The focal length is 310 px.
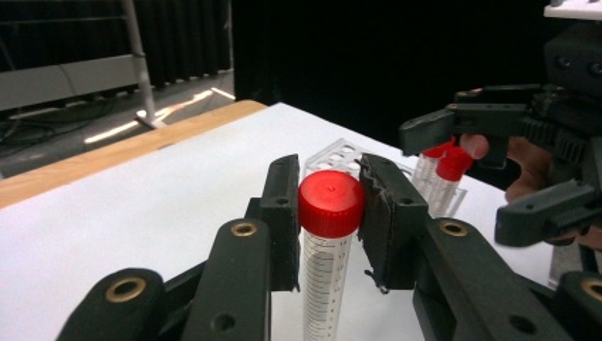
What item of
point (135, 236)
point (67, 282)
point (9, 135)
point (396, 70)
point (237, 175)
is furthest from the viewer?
point (9, 135)

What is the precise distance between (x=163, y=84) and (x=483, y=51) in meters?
2.079

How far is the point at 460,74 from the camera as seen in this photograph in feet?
2.897

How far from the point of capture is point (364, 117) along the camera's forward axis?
3.871ft

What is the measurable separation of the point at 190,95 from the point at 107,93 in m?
0.523

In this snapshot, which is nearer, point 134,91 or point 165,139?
point 165,139

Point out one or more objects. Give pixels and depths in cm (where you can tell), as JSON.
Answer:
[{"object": "clear plastic rack", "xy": [341, 152]}, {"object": "red cap", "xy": [331, 203], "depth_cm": 8.8}]

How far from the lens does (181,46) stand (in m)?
2.222

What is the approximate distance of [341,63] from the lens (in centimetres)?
116.0

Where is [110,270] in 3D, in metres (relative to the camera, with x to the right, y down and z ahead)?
(-0.180, 0.094, 0.288)

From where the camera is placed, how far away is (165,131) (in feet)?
1.806

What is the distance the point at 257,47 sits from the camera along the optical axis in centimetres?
143.8

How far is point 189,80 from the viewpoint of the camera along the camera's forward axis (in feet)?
7.894

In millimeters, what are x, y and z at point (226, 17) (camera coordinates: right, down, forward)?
(-589, -1208, 2417)

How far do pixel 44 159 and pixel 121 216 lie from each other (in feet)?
4.881

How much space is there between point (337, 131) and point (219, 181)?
244 mm

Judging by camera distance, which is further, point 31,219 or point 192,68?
point 192,68

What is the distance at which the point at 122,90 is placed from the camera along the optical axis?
207.1 cm
